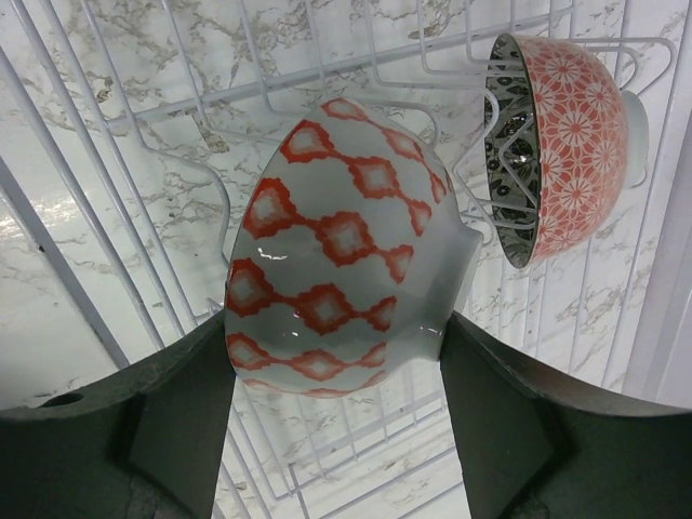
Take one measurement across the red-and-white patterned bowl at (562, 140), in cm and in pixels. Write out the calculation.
Real size ~ 9.4 cm
Opposite edges: (554, 255), (558, 40)
Size in pixels = sqrt((558 - 554)**2 + (255 - 40)**2) = 215 px
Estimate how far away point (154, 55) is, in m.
0.197
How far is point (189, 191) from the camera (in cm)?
23.0
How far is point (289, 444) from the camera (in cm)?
34.8
